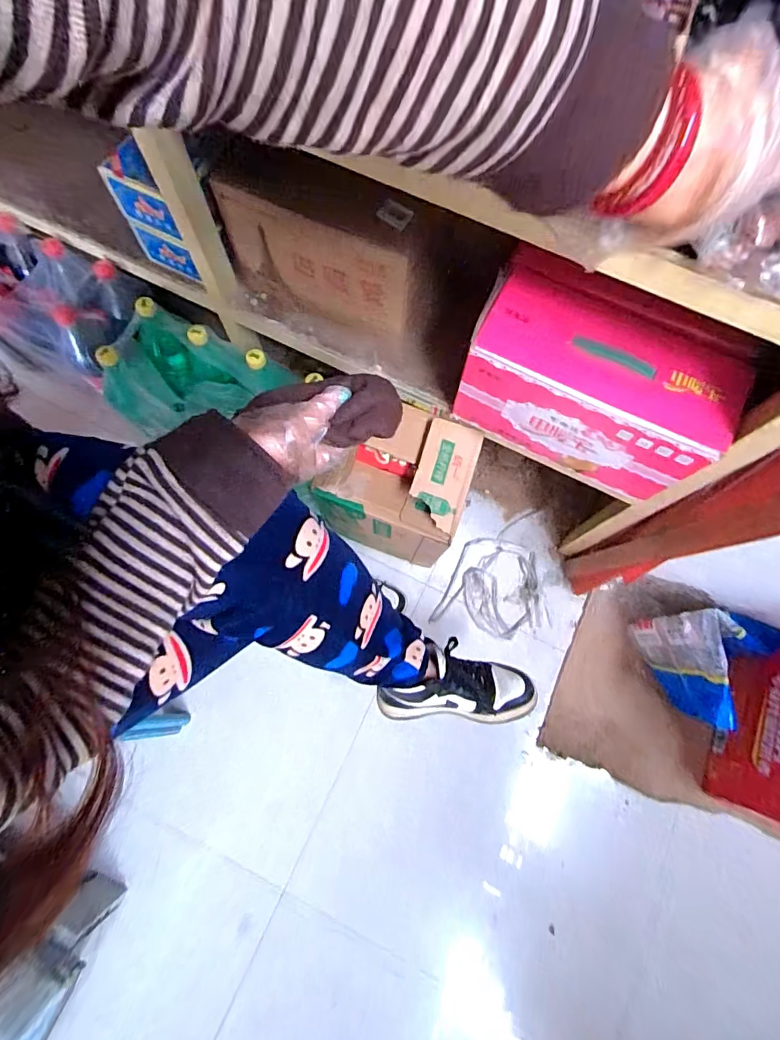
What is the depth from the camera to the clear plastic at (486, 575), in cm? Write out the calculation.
Edges: (511, 518), (511, 639)
Real span across the line of sight ~ 25.3 cm
Span in the image = 639 - 518 = 121 px
Focal length ~ 470 px
Depth = focal length * real span / span in the image = 470 * 25.3 / 121 = 98.3 cm
